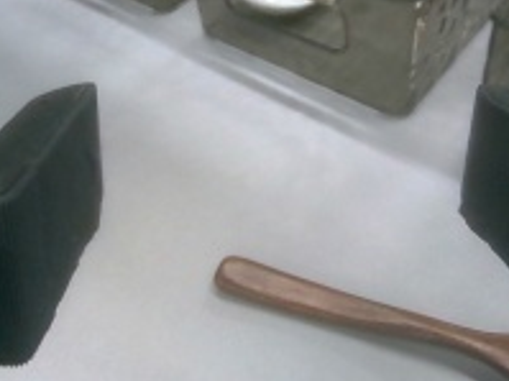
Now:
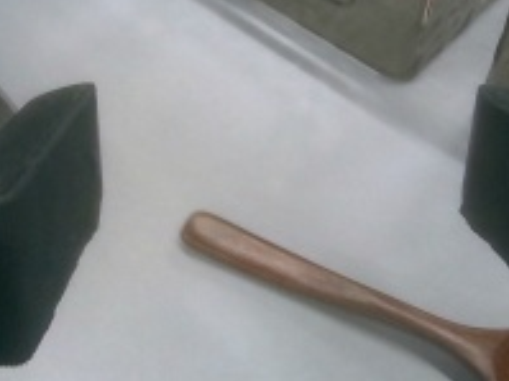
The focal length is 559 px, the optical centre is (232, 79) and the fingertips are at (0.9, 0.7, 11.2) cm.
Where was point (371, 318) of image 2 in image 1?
[404, 337]
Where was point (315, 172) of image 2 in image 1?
[332, 209]
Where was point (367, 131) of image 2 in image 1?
[374, 166]
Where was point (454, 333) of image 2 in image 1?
[483, 342]
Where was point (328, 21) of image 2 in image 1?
[326, 69]
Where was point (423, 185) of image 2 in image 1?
[434, 209]
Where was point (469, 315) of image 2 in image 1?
[496, 324]
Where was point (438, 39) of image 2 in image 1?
[429, 75]
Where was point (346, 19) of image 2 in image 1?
[342, 65]
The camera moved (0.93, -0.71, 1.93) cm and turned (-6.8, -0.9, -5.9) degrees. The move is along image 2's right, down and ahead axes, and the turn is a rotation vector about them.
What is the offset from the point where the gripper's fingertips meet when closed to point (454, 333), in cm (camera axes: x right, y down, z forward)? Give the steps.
Match in image 1: (483, 342)
Lens distortion: small
With the camera's turn undone = (483, 342) rotated by (6.8, 0.9, 5.9) degrees = (457, 290)
Disparity in y = 290 - 333 = -43 px
Pixels from centre = 290 - 79 = 211 px
Depth = (focal length * move down - pixels from centre * move ahead) / disparity = (559 * (-0.71) - 211 * 1.93) / (-43) = (-396.89 - 407.23) / (-43) = -804.12 / (-43) = 18.7 cm
Right of the camera = (x - centre x) * depth / focal length = (454 - 232) * 18.7 / 559 = 7.4 cm
Down from the camera = (y - centre y) * depth / focal length = (333 - 79) * 18.7 / 559 = 8.5 cm
Offset = (right, down, depth) - fingertips = (7.4, 8.5, 18.7) - (0.9, 0.7, 11.2) = (6.5, 7.8, 7.5) cm
Would closing now pinch that exact spot? no
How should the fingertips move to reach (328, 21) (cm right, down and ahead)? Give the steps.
Match in image 1: (326, 69)
Lens distortion: small, but the parallax is too slight for a reliable depth
Depth ≈ 28.4 cm
Right of the camera = (x - centre x) * depth / focal length = (328 - 232) * 28.4 / 559 = 4.9 cm
Down from the camera = (y - centre y) * depth / focal length = (21 - 79) * 28.4 / 559 = -2.9 cm
Offset = (right, down, depth) - fingertips = (4.9, -2.9, 28.4) - (0.9, 0.7, 11.2) = (4.0, -3.6, 17.2) cm
Would closing now pinch that exact spot? no
